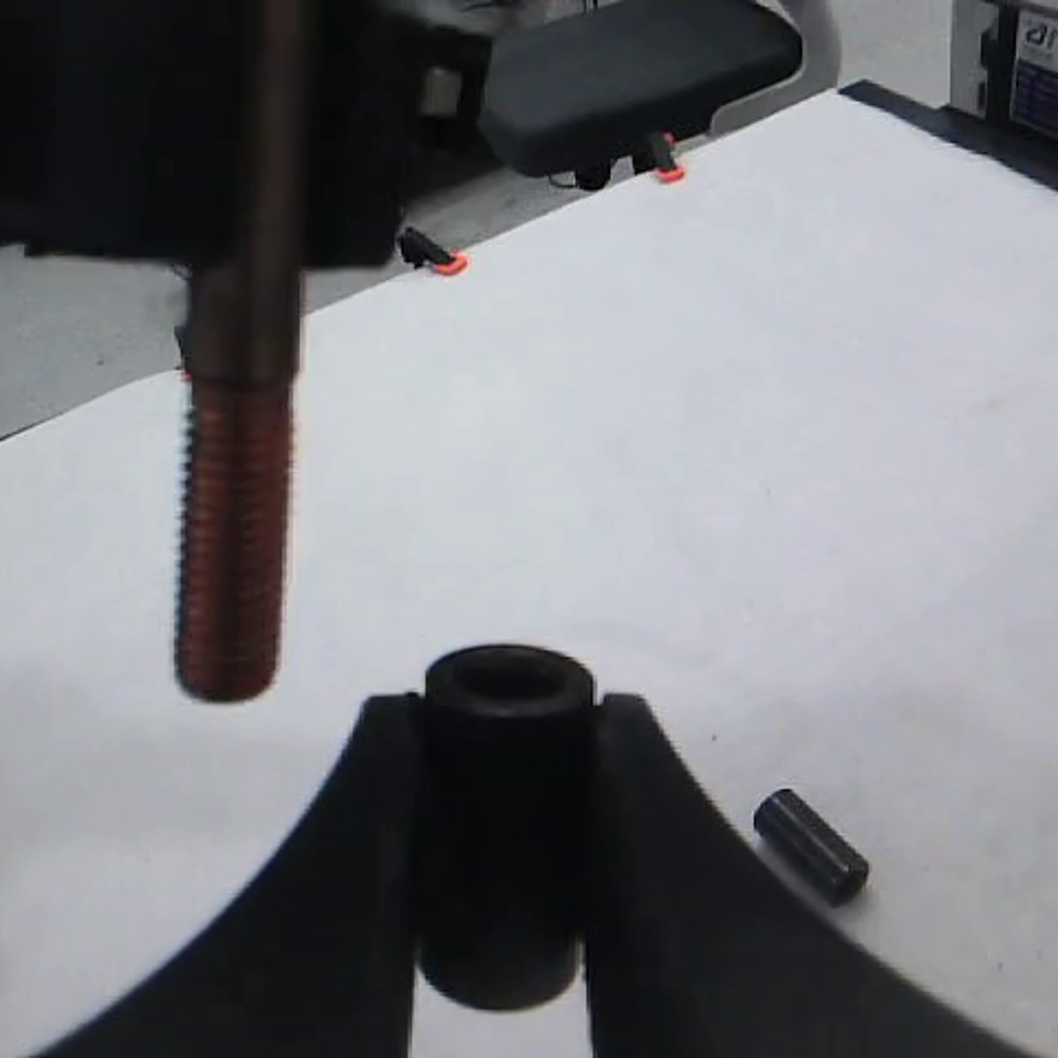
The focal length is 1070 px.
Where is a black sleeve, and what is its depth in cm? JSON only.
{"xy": [503, 823], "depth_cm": 10.4}
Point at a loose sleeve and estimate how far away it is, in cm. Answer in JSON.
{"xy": [812, 843], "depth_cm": 33.5}
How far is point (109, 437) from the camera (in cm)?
63.2
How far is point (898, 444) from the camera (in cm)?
47.3
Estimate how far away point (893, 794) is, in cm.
35.6
